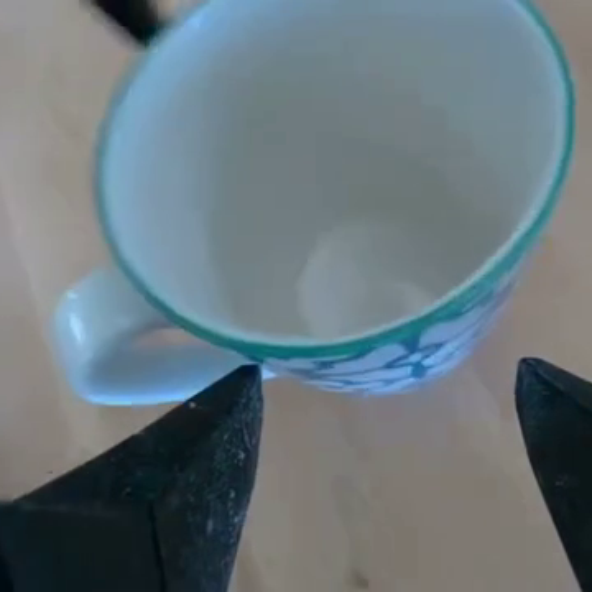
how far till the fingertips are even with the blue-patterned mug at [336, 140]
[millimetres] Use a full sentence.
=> The approach depth from the fingertips to the blue-patterned mug at [336, 140] is about 48 mm.
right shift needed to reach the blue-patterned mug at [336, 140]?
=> no
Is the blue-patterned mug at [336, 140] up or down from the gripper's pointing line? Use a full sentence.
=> For pointing at the blue-patterned mug at [336, 140], the required vertical shift in the gripper's own frame is up.
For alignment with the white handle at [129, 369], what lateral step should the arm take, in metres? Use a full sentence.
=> The sideways correction needed to align the end effector with the white handle at [129, 369] is 0.054 m left.
